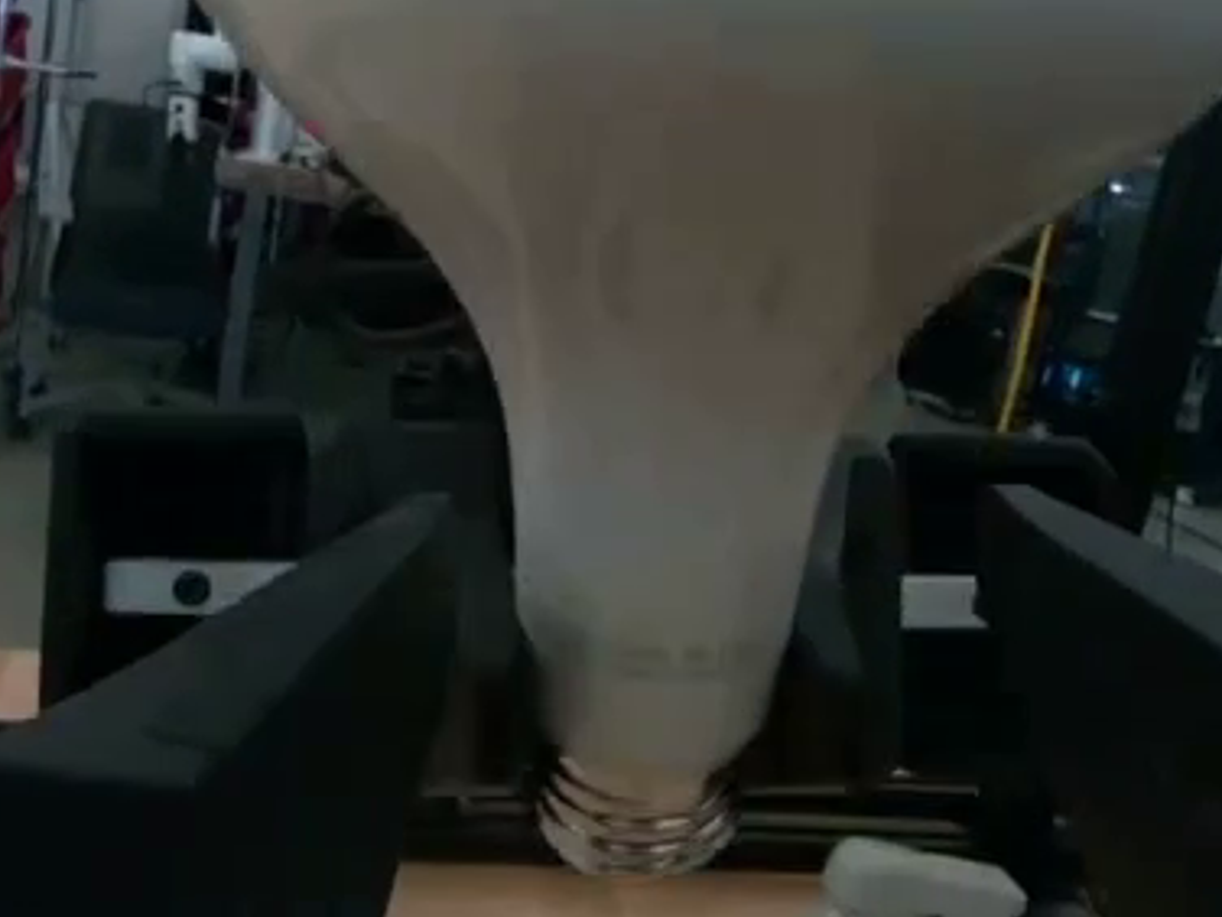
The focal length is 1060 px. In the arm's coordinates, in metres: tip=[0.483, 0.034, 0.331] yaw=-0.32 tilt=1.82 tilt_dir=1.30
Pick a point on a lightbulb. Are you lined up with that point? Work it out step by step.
Lightbulb: pixel (723, 21)
Going straight down, the gripper lands at: (674, 745)
Error right in the picture ≈ -0.010 m (measured in the arm's xy plane; from this camera angle, the point appears right of the landing spot)
Error up in the picture ≈ -0.035 m (measured in the arm's xy plane; from this camera angle, the point appears above the landing spot)
Picture right, in the arm's axes = (cos(yaw), sin(yaw)) = (cos(-0.32), sin(-0.32)) = (0.949, -0.315)
Picture up, in the arm's axes = (-sin(yaw), cos(yaw)) = (0.315, 0.949)
Move = error right × picture right + error up × picture up = -0.010 × (0.949, -0.315) + (-0.035) × (0.315, 0.949) = (-0.021, -0.030) m
Goal = tip + move = (0.483, 0.034) + (-0.021, -0.030) = (0.462, 0.004) m
Length of the move = √((-0.021)² + (-0.030)²) = 0.037 m
Lined up (within 0.02 m)? 0.037 ≥ 0.02, so no
